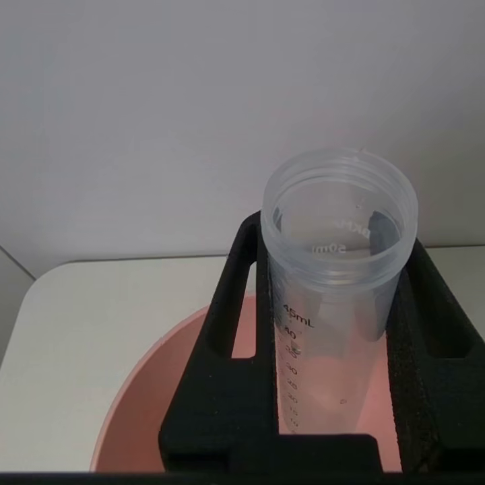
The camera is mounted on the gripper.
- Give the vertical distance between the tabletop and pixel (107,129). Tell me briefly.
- Relative to the tabletop, the height of pixel (107,129) is 0.114 metres.
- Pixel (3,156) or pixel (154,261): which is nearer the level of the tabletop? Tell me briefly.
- The one that's lower is pixel (154,261).
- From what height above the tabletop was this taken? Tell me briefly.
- The camera is 0.261 metres above the tabletop.
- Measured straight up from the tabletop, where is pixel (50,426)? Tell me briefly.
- Relative to the tabletop, the height of pixel (50,426) is 0.000 metres.
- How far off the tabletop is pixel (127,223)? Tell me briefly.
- Measured up from the tabletop, pixel (127,223) is at 0.036 metres.
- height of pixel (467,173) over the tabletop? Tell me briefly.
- Pixel (467,173) is 0.072 metres above the tabletop.
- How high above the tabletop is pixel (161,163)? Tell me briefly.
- Pixel (161,163) is 0.089 metres above the tabletop.
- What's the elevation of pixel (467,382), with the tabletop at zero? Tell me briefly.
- Relative to the tabletop, the height of pixel (467,382) is 0.187 metres.
